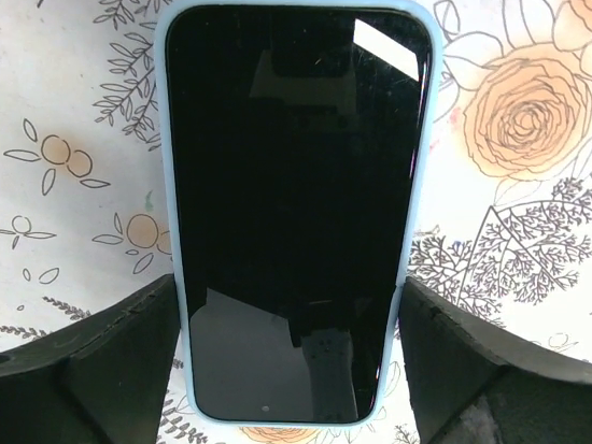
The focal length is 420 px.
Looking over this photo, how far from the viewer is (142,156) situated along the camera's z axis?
132mm

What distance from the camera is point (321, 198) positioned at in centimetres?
12.6

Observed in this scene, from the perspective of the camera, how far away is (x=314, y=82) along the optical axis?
114 millimetres

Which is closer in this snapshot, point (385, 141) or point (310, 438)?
point (385, 141)

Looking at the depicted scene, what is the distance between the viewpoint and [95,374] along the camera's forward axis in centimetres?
8.1

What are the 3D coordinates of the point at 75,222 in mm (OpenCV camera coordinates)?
(-75, 0, 141)

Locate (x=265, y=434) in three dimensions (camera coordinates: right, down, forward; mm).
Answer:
(-14, 95, 183)

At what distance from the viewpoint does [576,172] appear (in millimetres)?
135

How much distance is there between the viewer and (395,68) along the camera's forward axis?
0.113 metres

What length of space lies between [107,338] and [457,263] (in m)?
0.115

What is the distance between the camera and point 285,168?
123 mm

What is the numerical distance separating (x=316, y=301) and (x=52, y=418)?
8.7cm

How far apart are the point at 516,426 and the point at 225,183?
0.092 metres

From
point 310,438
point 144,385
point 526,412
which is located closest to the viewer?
point 526,412

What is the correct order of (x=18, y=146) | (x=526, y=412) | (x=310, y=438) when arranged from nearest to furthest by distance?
(x=526, y=412)
(x=18, y=146)
(x=310, y=438)

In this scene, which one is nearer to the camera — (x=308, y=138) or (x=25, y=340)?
(x=308, y=138)

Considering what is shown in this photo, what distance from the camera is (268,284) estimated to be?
13.7 cm

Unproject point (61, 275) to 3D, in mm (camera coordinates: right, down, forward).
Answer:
(-85, 19, 150)

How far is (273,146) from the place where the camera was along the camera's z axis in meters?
0.120

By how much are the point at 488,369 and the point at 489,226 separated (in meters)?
0.076

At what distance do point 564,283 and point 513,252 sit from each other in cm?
2.5

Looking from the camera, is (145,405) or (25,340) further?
(25,340)

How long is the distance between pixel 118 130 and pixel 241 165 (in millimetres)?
41
